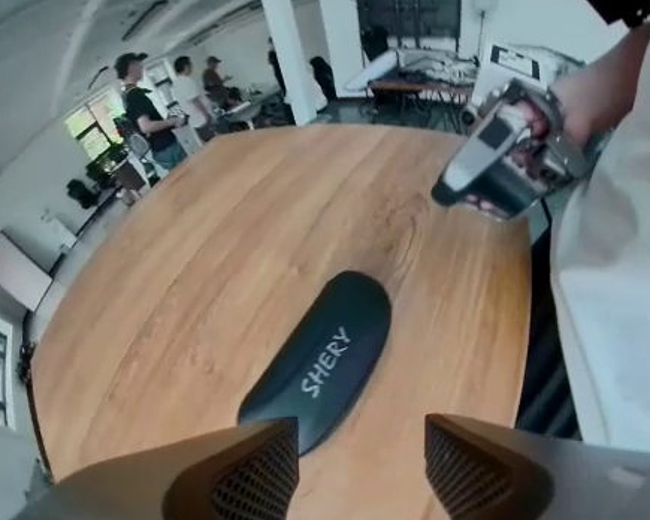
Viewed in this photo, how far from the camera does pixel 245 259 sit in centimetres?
31.0

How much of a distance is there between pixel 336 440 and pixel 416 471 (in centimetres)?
6.9

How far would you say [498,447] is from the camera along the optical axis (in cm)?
3.7

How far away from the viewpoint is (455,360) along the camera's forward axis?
16.4cm

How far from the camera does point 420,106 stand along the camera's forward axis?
2.46m

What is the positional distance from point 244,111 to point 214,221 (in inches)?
105.45

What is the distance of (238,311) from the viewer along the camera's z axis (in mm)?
256

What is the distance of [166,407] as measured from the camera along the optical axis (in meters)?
0.20

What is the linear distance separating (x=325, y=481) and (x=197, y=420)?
0.14m

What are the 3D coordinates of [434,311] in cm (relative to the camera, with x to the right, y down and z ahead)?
(10.6, 4.8, 19.9)

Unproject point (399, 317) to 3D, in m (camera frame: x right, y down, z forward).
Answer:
(0.072, 0.055, 0.205)

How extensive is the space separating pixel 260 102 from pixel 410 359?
325.2 cm

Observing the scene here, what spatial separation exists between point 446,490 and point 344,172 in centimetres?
42.4

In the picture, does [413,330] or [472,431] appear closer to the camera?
[472,431]

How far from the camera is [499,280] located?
20.1cm

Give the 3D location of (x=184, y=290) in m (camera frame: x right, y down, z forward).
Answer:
(-0.203, 0.038, 0.304)

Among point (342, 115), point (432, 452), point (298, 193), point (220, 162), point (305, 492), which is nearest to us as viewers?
point (432, 452)

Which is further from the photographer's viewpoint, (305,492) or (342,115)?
(342,115)

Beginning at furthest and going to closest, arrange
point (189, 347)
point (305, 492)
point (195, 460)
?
point (189, 347), point (305, 492), point (195, 460)

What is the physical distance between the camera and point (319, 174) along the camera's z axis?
0.41 meters

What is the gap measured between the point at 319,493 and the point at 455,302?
21.4 cm

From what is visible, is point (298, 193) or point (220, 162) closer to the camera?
point (298, 193)

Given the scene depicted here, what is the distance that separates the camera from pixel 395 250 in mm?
259
